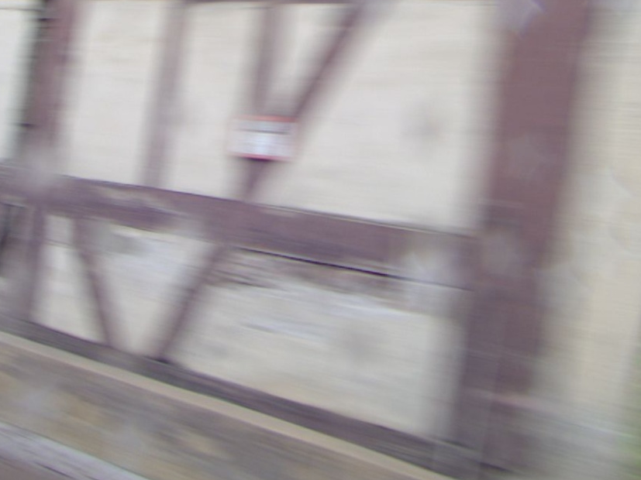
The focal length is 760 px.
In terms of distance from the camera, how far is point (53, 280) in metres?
4.09

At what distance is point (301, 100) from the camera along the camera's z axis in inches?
141

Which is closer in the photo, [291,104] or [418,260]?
[418,260]

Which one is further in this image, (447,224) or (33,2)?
(33,2)

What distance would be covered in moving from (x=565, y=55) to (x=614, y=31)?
0.19 m

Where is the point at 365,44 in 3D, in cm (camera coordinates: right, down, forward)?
(19, -84, 343)

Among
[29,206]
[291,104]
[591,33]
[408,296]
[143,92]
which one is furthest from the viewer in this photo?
[29,206]

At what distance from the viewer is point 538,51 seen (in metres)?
3.18

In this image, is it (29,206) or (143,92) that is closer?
(143,92)

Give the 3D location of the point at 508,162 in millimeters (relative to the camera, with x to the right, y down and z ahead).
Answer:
(744, -307, 3196)

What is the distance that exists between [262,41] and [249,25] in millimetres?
124

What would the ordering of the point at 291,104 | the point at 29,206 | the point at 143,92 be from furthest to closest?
the point at 29,206 > the point at 143,92 > the point at 291,104

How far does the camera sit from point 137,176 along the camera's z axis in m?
3.92

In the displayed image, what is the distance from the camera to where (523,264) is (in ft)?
10.4

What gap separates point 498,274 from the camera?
3193mm

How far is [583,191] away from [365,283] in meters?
0.94

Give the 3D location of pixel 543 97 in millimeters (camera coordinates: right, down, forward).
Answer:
(874, -551, 3157)

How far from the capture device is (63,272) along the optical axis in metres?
4.07

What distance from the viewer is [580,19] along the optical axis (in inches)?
122

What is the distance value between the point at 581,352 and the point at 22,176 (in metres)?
3.03

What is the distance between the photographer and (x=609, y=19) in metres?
3.06

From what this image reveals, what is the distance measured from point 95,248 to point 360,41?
5.78 feet

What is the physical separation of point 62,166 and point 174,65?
874mm
